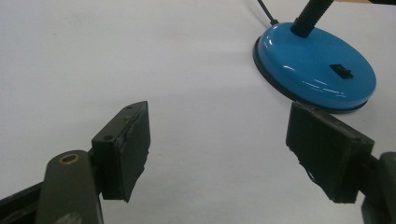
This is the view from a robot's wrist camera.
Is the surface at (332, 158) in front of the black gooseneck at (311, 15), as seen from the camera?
yes

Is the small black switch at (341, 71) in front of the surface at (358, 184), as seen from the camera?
no

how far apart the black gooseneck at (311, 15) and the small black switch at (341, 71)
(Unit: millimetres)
73 millimetres

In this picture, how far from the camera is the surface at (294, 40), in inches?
9.4 inches

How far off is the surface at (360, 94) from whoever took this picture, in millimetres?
204 millimetres

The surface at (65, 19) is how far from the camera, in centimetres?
21.8 centimetres

